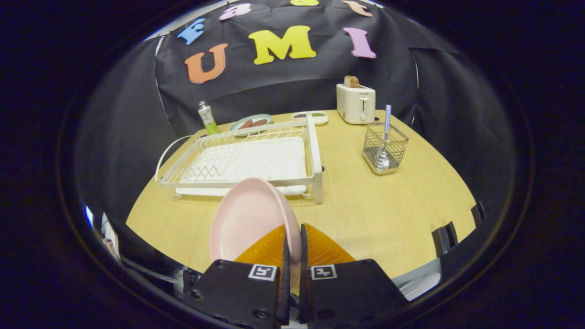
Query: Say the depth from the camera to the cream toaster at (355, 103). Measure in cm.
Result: About 46.0 centimeters.
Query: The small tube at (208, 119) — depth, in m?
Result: I'd say 0.565 meters.
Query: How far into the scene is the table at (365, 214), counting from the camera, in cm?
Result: It's about 24.0 centimeters away.
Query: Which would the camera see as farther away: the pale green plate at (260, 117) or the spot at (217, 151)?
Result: The pale green plate at (260, 117) lies farther out.
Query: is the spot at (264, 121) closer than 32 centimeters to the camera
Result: no
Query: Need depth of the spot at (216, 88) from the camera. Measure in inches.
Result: The camera is 26.4 inches from the spot at (216, 88).
